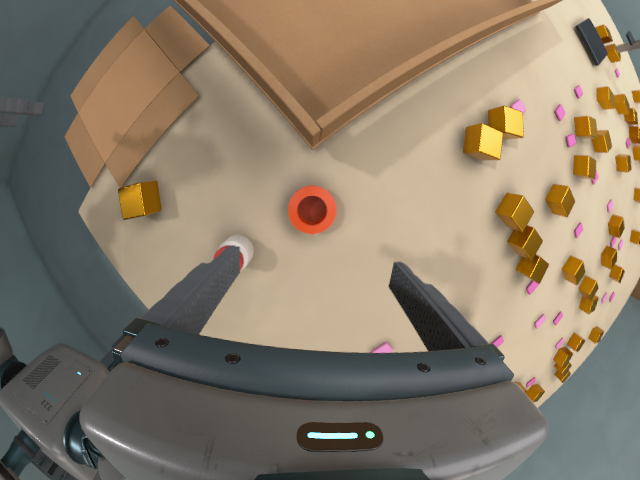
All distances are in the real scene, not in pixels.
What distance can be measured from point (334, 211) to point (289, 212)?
0.087 metres

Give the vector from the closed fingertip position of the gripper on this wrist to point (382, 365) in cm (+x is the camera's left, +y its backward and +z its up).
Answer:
(-2.2, 13.8, -1.5)

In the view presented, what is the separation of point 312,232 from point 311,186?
0.090 metres

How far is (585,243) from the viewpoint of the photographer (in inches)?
22.39

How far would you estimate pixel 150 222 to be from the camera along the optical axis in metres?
0.512

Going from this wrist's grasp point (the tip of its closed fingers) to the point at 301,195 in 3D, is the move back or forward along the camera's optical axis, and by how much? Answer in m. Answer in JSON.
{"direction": "forward", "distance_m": 0.267}

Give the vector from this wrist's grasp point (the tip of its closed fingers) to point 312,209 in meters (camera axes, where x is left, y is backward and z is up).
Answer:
(0.013, -0.311, 0.086)

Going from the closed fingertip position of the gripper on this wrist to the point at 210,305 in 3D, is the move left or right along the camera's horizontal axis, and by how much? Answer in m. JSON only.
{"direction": "left", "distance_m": 0.063}

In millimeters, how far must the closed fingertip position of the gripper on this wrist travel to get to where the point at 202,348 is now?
145

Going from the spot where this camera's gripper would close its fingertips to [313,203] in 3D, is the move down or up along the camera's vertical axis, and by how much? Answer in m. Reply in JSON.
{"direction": "up", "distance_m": 0.098}

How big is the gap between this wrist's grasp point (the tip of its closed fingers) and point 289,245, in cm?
33.5

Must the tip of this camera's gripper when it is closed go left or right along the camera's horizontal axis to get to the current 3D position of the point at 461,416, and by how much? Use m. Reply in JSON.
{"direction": "right", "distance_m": 0.039}

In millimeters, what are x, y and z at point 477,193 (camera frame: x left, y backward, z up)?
(-377, -517, 111)

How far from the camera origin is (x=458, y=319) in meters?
0.118

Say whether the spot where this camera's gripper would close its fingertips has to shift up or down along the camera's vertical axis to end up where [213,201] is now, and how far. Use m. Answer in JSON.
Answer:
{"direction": "up", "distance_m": 0.106}

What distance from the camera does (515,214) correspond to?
1.522ft

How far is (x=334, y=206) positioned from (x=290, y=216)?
0.087 metres

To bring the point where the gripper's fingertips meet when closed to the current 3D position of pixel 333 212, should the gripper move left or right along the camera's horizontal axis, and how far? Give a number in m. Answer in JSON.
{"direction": "right", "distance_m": 0.029}

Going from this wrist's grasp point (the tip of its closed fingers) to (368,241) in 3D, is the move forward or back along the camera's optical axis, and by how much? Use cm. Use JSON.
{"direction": "forward", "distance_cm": 33.2}

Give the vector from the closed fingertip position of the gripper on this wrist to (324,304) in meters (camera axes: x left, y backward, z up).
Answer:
(-0.013, -0.369, -0.127)
